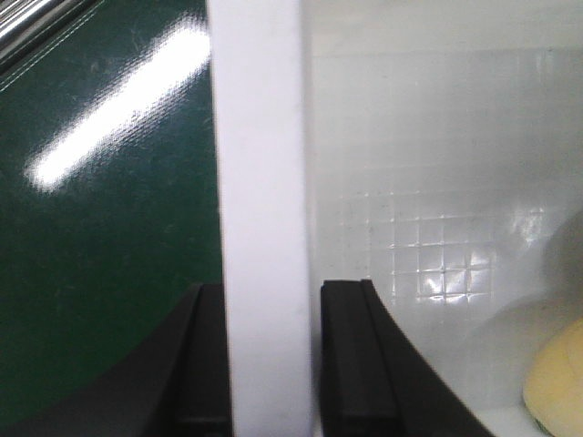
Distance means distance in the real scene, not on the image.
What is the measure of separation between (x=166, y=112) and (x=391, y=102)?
19.1 cm

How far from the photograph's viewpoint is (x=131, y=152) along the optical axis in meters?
0.392

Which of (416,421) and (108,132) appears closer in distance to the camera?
(416,421)

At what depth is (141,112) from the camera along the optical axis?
0.390 m

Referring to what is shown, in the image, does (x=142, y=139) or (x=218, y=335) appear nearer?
(x=218, y=335)

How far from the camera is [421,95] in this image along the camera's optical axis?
0.307 meters

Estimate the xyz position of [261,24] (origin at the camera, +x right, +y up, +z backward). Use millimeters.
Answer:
(-4, 34, -88)

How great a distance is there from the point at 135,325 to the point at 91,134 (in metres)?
0.167

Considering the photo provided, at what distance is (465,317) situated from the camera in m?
0.319

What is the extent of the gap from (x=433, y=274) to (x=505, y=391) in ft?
0.308

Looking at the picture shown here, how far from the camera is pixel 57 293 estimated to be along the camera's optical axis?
37.2 cm

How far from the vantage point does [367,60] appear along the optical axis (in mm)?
308

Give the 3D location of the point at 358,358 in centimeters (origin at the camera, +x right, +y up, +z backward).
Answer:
(1.4, -2.9, -8.2)

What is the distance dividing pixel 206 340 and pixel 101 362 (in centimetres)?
31.8

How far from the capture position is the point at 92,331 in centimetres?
36.8

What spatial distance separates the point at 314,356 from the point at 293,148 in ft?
0.135

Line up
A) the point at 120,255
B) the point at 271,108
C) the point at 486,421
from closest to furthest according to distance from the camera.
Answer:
the point at 271,108
the point at 486,421
the point at 120,255

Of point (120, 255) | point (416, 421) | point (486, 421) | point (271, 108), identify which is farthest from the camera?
point (120, 255)

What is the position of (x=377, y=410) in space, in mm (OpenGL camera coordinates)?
(15, -33, -70)

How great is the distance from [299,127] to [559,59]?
303 mm

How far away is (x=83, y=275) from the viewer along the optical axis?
375 mm

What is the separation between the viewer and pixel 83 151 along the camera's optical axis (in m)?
0.392

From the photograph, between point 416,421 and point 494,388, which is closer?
point 416,421
